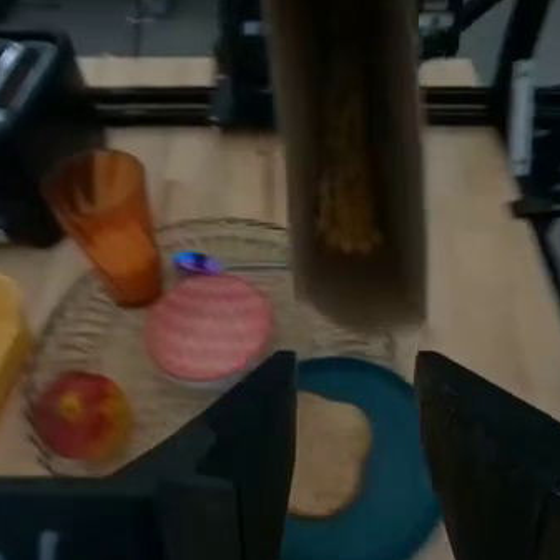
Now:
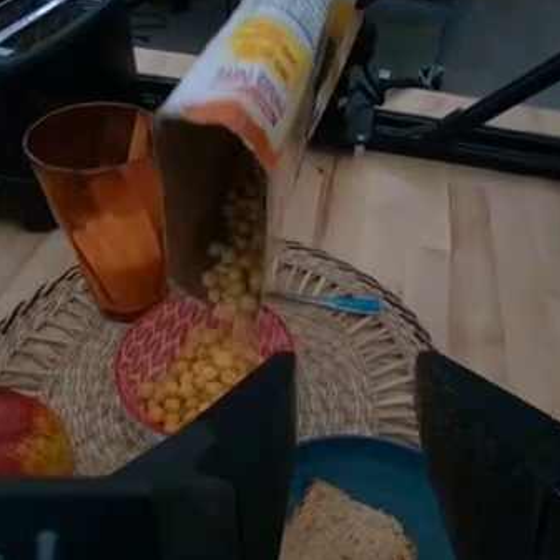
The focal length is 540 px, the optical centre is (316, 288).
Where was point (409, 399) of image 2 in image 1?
[357, 325]
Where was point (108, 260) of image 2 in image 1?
[120, 266]
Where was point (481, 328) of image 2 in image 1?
hidden
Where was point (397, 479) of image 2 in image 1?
[355, 380]
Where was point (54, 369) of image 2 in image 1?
[94, 353]
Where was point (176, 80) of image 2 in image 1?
[121, 88]
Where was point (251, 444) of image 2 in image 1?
on the gripper
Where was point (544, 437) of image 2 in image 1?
on the gripper
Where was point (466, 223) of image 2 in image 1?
hidden
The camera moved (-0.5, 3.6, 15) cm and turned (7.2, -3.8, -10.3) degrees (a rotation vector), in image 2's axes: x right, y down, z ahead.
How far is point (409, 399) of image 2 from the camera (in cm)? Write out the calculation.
Match in image 1: (357, 325)
Lens distortion: small
Without the rotation = (357, 325) rotated by (-7.2, 3.8, 10.3) degrees = (380, 405)
Shift in x = 380 - 409 = -29 px
Pixels from centre = 380 - 316 = 64 px
Depth = (focal length * move right - pixels from centre * move ahead) / shift = (540 * (-0.5) - 64 * 15) / (-29) = (-270 - 960) / (-29) = -1230 / (-29) = 42.4 cm
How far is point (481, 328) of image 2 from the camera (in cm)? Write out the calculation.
Match in image 1: hidden, so can't triangulate
Estimated depth: about 48.7 cm
